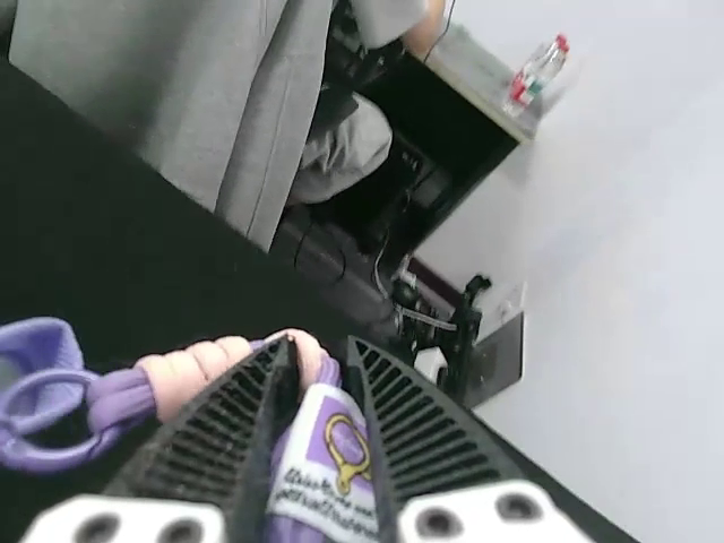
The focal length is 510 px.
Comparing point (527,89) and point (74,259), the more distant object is point (527,89).
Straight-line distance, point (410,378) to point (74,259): 29.4 centimeters.
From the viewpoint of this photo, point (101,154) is 39.0 centimeters away.
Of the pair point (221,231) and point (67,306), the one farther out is point (221,231).
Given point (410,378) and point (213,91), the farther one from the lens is point (213,91).
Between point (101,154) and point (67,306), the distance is 13.6 centimeters.
